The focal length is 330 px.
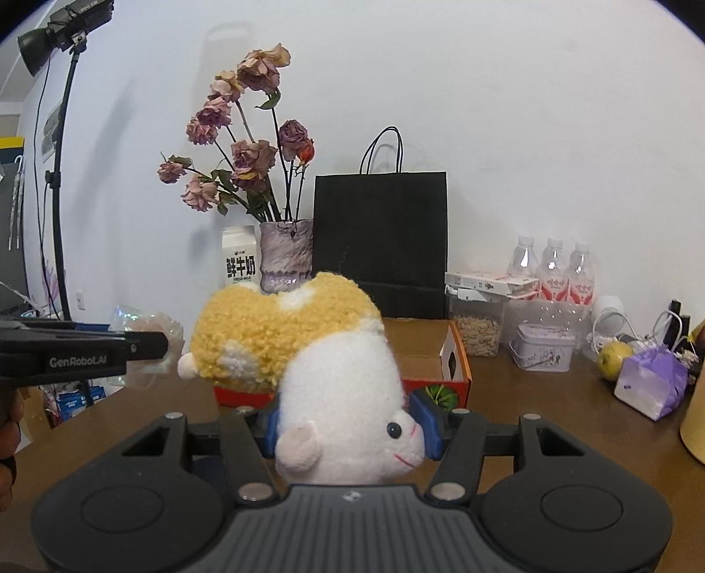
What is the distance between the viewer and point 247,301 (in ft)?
0.486

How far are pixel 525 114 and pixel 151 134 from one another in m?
1.069

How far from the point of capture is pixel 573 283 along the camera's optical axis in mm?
523

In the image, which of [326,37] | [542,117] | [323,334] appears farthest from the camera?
[326,37]

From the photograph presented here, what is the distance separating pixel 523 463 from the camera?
65 mm

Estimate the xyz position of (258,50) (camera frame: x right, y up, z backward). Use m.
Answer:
(-0.138, 0.387, -0.341)

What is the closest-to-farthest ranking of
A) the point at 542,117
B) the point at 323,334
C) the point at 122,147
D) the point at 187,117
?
the point at 323,334
the point at 542,117
the point at 187,117
the point at 122,147

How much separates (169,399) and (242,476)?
442mm

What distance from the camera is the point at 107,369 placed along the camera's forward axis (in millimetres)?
126

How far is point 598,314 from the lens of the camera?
1.636 feet

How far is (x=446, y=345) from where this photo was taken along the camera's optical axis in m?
0.528

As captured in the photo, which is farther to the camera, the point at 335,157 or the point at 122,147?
the point at 122,147

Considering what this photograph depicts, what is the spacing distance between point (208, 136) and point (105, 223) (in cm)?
81.4

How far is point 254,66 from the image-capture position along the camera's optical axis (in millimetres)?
343

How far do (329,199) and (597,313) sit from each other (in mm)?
560

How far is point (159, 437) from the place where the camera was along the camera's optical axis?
0.075 metres

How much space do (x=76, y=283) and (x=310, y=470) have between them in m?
1.724

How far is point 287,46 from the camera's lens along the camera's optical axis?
23.51 inches

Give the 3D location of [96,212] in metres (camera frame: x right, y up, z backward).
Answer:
(-1.054, 0.433, -0.985)

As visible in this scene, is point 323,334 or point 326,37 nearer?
point 323,334

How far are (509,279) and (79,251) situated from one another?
1656 millimetres

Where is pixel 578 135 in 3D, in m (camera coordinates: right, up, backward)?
(0.453, 0.369, -0.466)

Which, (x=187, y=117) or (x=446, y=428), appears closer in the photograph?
(x=446, y=428)
